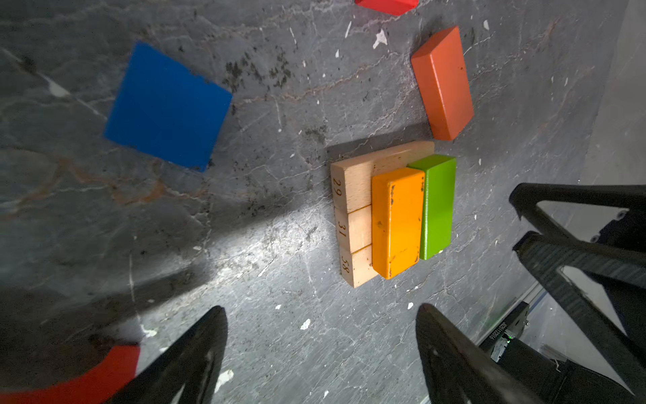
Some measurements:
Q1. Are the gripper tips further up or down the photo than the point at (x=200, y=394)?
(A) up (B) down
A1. A

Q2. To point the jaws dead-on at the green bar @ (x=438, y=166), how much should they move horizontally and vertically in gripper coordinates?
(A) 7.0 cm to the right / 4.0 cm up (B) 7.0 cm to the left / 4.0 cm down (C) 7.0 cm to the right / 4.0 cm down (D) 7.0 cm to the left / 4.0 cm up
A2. A

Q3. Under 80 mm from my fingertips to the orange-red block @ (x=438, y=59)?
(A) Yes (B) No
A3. B

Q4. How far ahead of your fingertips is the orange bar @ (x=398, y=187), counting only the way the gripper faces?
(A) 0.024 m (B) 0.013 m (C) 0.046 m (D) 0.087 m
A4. C

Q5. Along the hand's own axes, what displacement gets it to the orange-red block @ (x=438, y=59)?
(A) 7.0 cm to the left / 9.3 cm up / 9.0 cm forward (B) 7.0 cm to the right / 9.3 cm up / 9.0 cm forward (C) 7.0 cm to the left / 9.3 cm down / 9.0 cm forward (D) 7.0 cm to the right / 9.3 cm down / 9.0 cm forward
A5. B

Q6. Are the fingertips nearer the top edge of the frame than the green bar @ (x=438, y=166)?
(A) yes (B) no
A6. B

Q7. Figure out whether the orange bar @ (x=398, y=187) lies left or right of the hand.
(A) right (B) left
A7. A

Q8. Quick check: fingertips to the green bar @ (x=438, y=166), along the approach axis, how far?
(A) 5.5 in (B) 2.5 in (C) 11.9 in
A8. B

